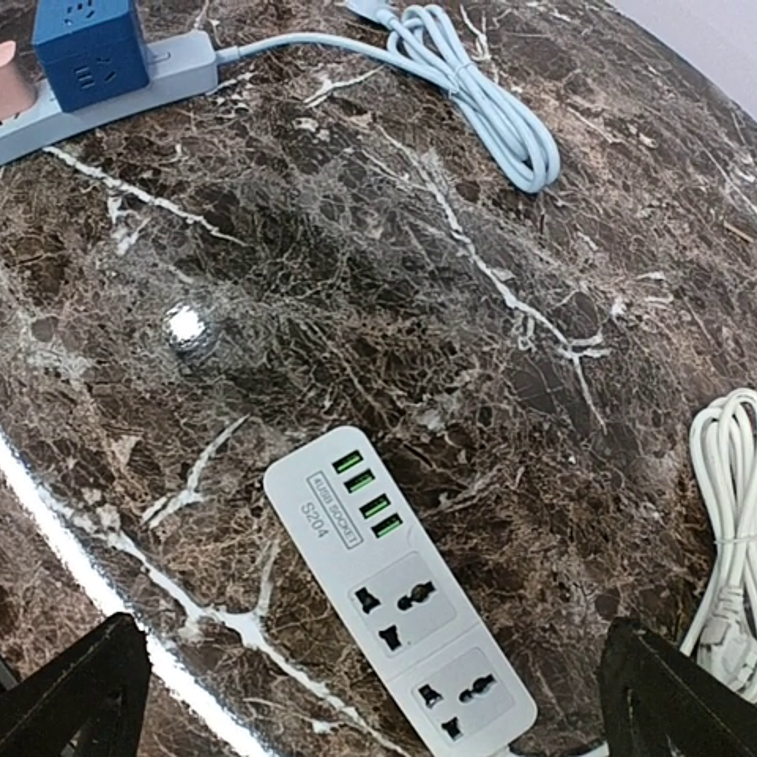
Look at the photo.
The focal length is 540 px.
Operator: From the camera's view, which side of the blue cube at pixel <90, 55>, right or left, is farther from the gripper?
Robot: left
Operator: Which direction, left or right in the image, do you nudge the blue cube at pixel <90, 55> to move it farther from the white strip at pixel <398, 592>?
Robot: left
Operator: If you crop this photo a little at a time from the bottom edge, which of the white strip at pixel <398, 592> or the blue cube at pixel <90, 55> gets cut off first?
Robot: the white strip
